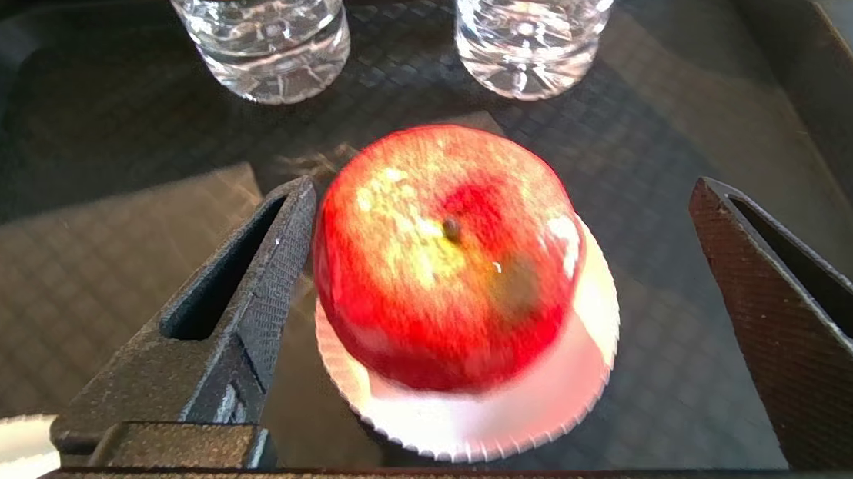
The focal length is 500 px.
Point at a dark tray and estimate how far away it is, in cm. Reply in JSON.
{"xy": [751, 88], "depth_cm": 23.7}
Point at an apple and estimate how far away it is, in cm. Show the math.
Location: (447, 241)
Opposite edges: (413, 388), (476, 130)
Span in pixels = sqrt((476 - 413)^2 + (388 - 130)^2) = 266 px
Actual span ≈ 6.8 cm
Distance from the camera = focal length * actual span / span in pixels = 500 * 6.8 / 266 = 12.8 cm
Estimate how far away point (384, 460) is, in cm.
16.3
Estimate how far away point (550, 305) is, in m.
0.122
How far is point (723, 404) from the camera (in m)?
0.170
